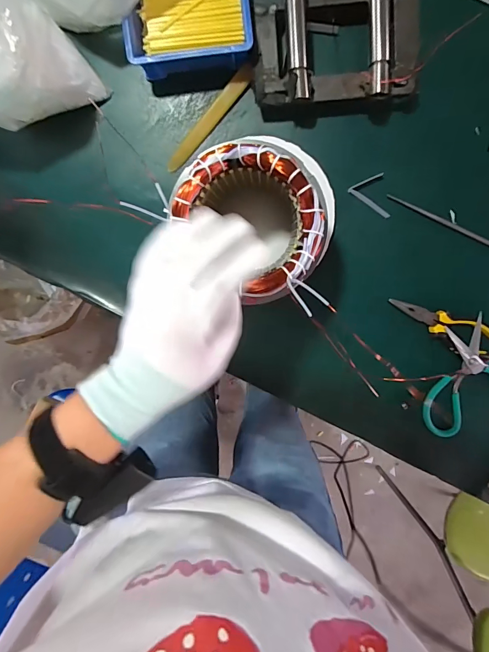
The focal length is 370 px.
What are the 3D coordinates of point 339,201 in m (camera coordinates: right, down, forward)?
(0.129, -0.169, 0.488)

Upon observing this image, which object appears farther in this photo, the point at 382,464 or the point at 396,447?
the point at 382,464

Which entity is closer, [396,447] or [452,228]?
[452,228]

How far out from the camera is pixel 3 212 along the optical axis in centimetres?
51.1

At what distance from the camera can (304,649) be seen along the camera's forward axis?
0.701ft

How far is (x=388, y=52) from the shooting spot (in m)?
0.407

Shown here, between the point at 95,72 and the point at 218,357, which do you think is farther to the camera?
the point at 95,72

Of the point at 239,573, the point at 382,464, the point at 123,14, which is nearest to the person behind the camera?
the point at 239,573

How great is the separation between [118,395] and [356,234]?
0.366 m

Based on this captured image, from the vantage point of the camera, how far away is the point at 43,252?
20.98 inches

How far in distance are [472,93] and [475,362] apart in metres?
0.353

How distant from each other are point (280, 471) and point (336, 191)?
428 mm

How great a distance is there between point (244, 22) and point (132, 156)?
0.211 m

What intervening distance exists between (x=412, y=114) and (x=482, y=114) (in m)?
0.092

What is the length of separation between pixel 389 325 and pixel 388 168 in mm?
214

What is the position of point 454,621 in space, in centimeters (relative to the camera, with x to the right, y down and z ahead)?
(84.2, 117.6, 149.7)

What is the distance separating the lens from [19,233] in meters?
0.523

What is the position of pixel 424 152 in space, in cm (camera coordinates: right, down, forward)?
(23.8, -23.0, 46.7)

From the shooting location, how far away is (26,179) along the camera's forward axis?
0.507m

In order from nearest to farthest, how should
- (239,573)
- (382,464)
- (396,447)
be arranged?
(239,573) → (396,447) → (382,464)

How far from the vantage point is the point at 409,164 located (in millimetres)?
470

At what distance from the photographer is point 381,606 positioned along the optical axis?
26.6cm

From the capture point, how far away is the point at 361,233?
0.494 metres
